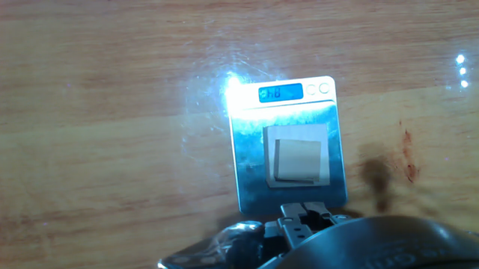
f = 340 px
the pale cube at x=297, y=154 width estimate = 33 mm
